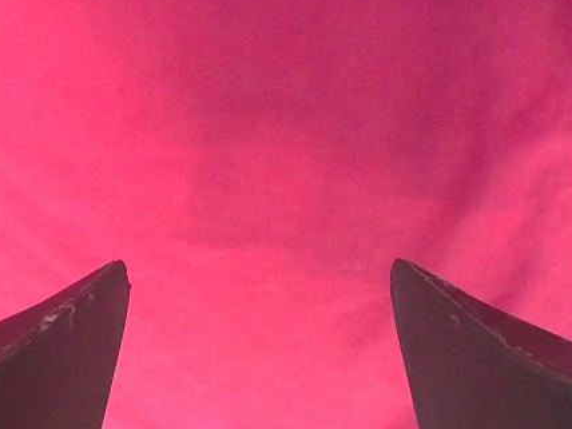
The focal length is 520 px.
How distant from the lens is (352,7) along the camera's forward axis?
0.488ft

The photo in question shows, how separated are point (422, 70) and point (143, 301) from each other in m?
0.146

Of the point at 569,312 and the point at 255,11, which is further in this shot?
the point at 569,312

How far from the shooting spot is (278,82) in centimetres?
16.4

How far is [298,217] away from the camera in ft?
0.611

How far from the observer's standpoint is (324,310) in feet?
0.670

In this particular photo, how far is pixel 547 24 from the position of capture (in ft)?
0.463

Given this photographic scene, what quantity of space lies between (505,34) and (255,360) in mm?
156

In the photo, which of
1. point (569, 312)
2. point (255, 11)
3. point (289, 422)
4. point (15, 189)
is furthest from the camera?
point (289, 422)

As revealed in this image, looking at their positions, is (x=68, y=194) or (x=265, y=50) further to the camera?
(x=68, y=194)

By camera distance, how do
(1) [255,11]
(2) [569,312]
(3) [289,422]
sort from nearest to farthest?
(1) [255,11] → (2) [569,312] → (3) [289,422]

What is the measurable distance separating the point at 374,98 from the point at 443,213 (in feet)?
0.149

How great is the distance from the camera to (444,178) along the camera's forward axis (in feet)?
0.553

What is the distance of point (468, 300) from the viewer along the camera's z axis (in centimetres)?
11.3

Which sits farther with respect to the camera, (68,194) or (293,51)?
(68,194)

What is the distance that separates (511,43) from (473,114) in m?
0.022

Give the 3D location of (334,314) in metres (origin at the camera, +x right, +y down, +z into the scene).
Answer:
(0.019, 0.039, 0.204)

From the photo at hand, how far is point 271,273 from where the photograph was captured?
0.200 metres

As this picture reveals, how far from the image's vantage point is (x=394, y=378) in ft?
0.699

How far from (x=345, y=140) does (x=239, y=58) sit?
4.2cm

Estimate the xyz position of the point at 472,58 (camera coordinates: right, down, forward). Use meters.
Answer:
(0.053, -0.044, 0.149)

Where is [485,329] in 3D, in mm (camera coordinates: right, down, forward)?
(36, 21, 95)

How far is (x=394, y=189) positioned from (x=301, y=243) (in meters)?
0.040
